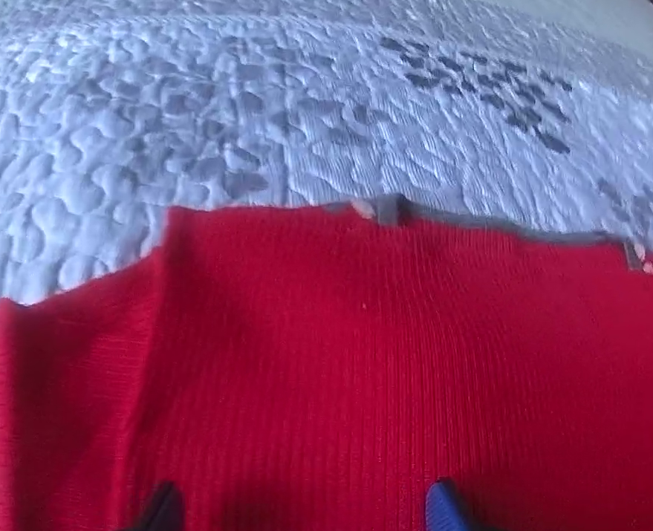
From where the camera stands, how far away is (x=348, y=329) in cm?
17.0

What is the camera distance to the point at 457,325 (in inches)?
7.07

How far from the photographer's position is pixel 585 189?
0.955 feet

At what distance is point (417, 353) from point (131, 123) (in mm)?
222

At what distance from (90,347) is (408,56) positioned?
34.6 cm

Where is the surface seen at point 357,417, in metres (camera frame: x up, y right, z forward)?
(-0.050, 0.011, 0.147)

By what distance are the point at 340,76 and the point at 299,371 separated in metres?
0.256

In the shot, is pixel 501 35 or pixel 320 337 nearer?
pixel 320 337

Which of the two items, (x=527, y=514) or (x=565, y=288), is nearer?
(x=527, y=514)

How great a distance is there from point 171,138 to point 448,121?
0.189m

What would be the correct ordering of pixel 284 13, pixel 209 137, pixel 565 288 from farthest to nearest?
1. pixel 284 13
2. pixel 209 137
3. pixel 565 288

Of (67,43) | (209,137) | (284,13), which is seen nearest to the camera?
(209,137)

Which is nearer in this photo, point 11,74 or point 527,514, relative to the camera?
point 527,514

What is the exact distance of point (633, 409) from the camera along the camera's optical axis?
6.67 inches

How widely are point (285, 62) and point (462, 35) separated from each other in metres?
0.207

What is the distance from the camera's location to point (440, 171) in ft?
0.901

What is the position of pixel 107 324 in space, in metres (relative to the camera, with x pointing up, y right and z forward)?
(-0.021, -0.087, 0.166)

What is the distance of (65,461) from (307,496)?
84 millimetres

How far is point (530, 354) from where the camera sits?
0.581 ft

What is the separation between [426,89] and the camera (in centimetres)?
34.2

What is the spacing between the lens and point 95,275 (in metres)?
0.191

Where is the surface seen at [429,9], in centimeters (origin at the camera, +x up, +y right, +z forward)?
(29.3, 11.4, 44.7)

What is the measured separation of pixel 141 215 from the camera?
21.5cm
